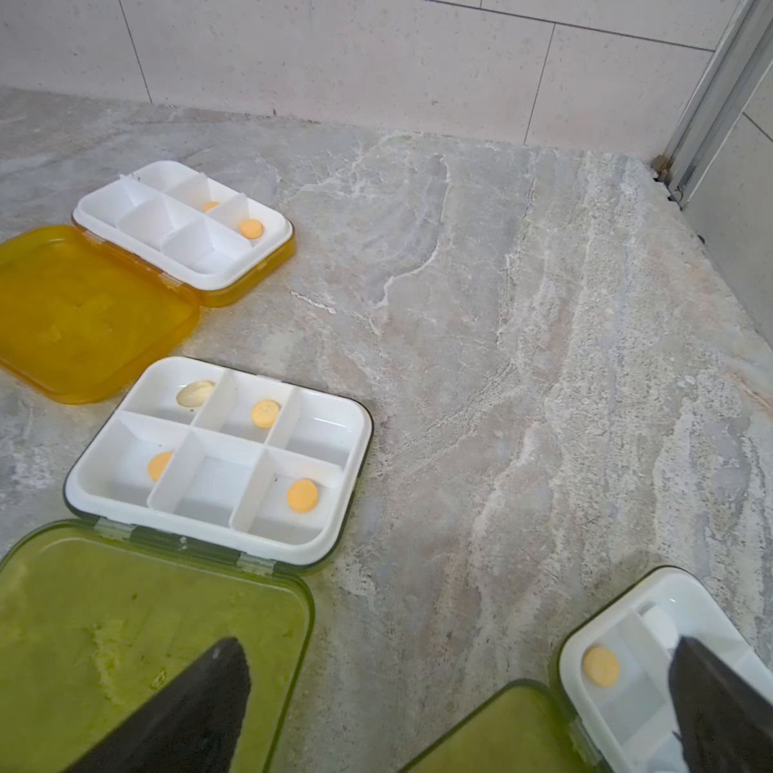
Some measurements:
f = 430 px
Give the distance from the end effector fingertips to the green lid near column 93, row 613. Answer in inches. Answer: 5.0 inches
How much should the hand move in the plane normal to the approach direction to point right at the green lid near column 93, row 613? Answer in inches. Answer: left 4.6 inches; down 1.2 inches
